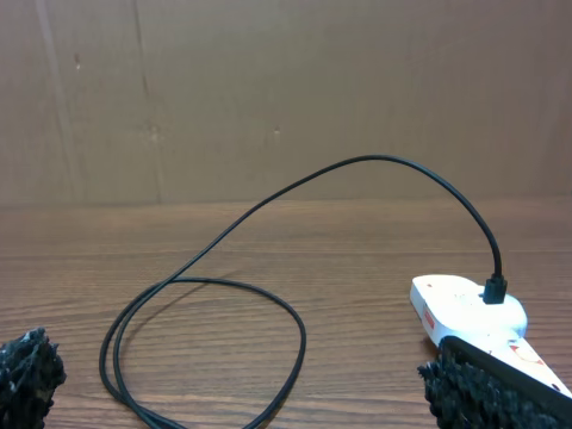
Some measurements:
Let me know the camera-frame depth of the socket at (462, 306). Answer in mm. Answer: 313 millimeters
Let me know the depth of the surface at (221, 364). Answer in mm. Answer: 326 millimeters
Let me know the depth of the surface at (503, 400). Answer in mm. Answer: 75 millimeters
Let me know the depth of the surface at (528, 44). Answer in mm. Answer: 571 millimeters
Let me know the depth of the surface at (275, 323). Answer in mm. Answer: 372 millimeters
